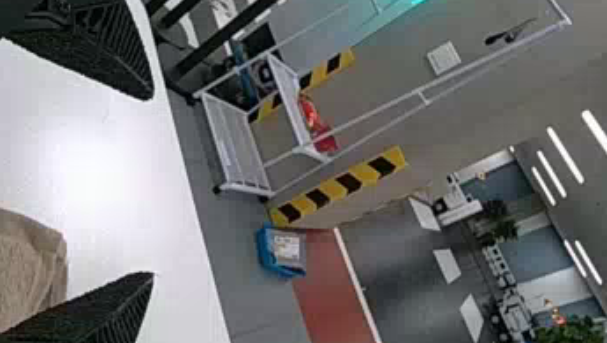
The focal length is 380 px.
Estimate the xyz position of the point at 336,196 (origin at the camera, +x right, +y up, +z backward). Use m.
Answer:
(0.173, -0.129, -1.987)

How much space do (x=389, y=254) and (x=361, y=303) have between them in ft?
4.25

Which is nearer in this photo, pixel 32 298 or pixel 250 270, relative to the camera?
pixel 32 298

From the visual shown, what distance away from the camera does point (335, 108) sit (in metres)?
2.04

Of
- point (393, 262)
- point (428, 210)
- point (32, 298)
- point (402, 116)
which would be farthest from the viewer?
point (428, 210)

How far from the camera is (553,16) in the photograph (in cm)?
160.6

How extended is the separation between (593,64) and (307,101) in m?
1.20

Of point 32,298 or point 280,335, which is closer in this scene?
point 32,298

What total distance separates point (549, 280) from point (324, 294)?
13806 millimetres

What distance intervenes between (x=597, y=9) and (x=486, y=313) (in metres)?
7.65

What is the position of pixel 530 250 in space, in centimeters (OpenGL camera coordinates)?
(800.6, -280.0, -1334.9)

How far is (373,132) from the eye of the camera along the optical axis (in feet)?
5.90

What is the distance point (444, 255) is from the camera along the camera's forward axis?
6.73 metres

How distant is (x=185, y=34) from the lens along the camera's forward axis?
2.23 m

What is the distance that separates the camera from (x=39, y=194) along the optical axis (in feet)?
0.80

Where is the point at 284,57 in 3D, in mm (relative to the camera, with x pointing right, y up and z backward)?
(-115, 671, -2261)

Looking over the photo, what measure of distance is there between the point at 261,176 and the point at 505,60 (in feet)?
4.18

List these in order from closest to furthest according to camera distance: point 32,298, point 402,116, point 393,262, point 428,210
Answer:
point 32,298
point 402,116
point 393,262
point 428,210

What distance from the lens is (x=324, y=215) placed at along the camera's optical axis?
2296mm

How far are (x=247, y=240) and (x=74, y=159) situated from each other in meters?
1.62

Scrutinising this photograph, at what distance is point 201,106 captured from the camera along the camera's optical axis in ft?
6.67

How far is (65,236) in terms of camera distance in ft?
0.81

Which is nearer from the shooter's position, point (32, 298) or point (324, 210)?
point (32, 298)
